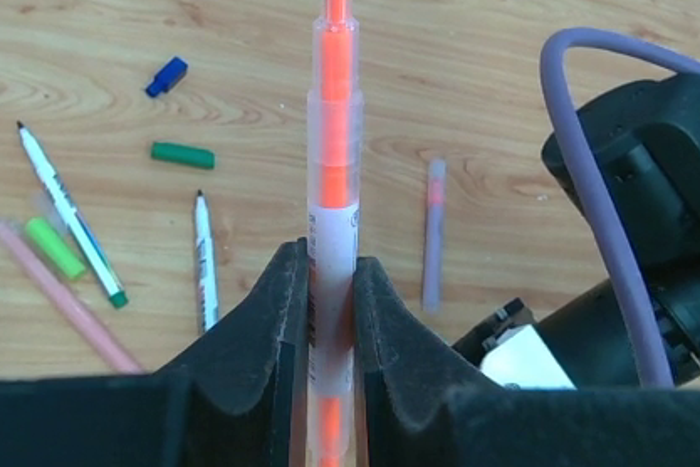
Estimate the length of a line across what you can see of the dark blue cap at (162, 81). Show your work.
True size ~ 3.5 cm
Edges: (148, 96), (184, 60)
Size in pixels = sqrt((184 - 148)**2 + (96 - 60)**2) = 51 px
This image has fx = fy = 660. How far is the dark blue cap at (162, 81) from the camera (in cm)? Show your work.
Depth = focal length * true size / size in pixels = 660 * 3.5 / 51 = 45.3 cm
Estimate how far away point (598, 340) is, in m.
0.286
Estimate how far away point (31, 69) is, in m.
0.433
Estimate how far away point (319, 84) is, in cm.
11.3
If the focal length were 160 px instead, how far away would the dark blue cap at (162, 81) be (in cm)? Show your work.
Depth = focal length * true size / size in pixels = 160 * 3.5 / 51 = 11.0 cm
